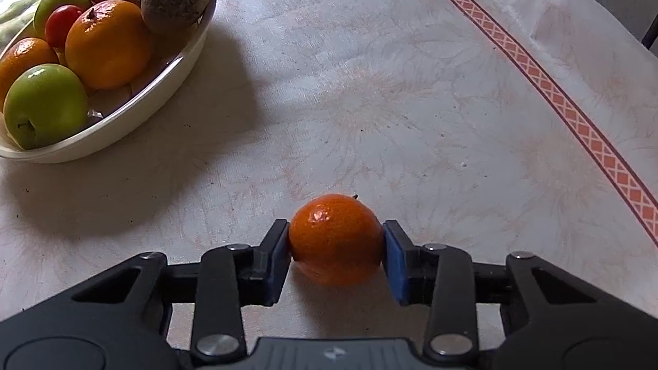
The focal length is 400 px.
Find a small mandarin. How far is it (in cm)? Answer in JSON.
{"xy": [335, 238], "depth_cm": 12.3}
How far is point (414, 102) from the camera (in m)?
0.217
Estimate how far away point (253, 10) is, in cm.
28.3
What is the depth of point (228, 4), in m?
0.291
